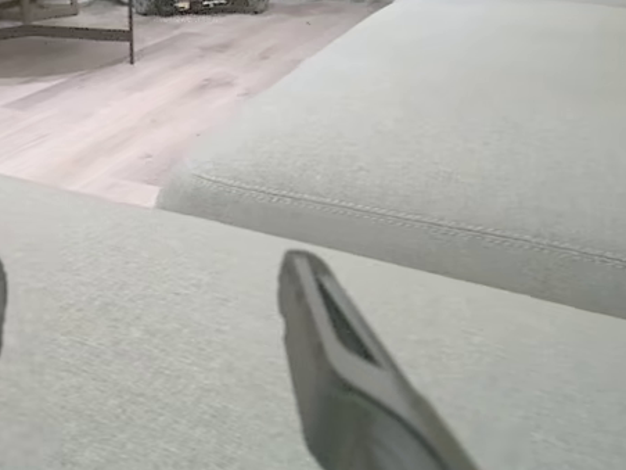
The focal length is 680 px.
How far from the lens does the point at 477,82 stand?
82.7 centimetres

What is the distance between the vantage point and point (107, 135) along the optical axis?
1650 millimetres

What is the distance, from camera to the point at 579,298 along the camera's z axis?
55.6 centimetres

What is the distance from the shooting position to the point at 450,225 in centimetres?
57.9

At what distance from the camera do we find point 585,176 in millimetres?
618

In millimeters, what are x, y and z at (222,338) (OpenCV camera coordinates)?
(-42, 49, 324)

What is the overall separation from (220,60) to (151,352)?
2.233 metres

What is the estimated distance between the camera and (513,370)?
335 mm

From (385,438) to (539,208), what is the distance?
0.533 metres

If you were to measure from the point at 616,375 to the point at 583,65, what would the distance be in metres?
0.681

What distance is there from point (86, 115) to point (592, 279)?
1.510 m

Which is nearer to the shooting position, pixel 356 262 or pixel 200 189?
pixel 356 262

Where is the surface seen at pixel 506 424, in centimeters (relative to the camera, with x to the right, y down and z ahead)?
(7.3, 7.4, 29.6)

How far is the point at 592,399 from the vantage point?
1.053ft

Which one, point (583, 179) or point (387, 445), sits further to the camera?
point (583, 179)

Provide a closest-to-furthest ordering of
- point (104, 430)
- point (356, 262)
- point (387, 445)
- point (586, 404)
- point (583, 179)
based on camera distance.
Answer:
point (387, 445) → point (104, 430) → point (586, 404) → point (356, 262) → point (583, 179)

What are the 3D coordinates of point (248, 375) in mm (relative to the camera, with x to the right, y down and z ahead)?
(-28, 61, 303)

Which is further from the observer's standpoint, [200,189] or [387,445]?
[200,189]

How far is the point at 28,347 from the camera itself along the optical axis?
29.9 centimetres

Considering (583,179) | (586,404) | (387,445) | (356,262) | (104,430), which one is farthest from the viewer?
(583,179)

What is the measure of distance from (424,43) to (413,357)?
747 mm

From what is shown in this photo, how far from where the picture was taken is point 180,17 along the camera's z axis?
3.179 metres

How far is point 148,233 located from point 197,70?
6.433 feet
